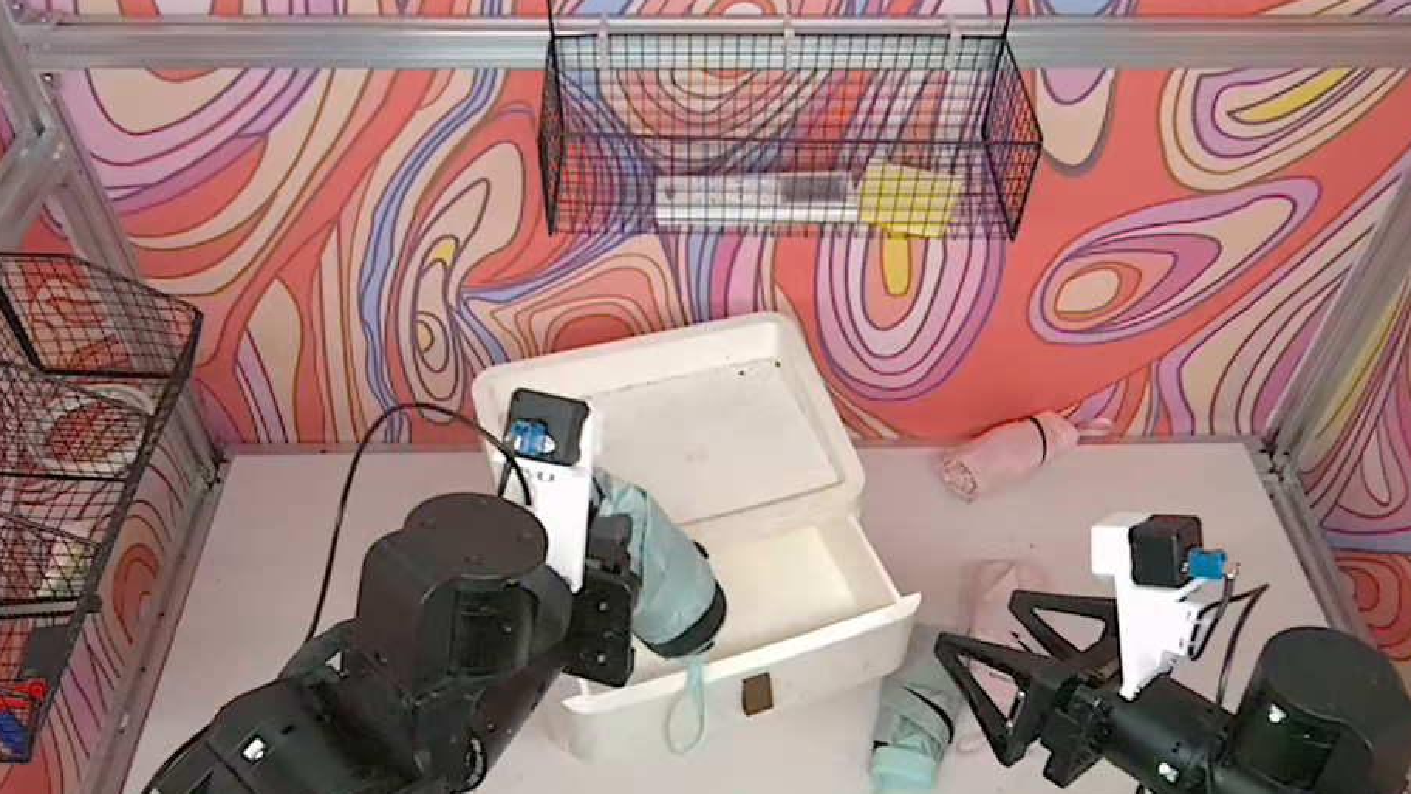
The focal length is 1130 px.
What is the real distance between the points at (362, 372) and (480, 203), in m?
0.25
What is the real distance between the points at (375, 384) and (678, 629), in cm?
63.9
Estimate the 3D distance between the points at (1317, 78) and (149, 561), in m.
1.18
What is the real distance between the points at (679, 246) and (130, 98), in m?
0.49
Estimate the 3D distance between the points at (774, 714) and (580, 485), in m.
0.34
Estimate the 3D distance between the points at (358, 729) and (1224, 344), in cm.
103.0
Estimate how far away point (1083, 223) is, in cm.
107.3
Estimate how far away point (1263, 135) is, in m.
1.01
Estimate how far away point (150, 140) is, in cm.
98.8
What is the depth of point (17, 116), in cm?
93.4
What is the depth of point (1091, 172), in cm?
102.7
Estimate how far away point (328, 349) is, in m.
1.18
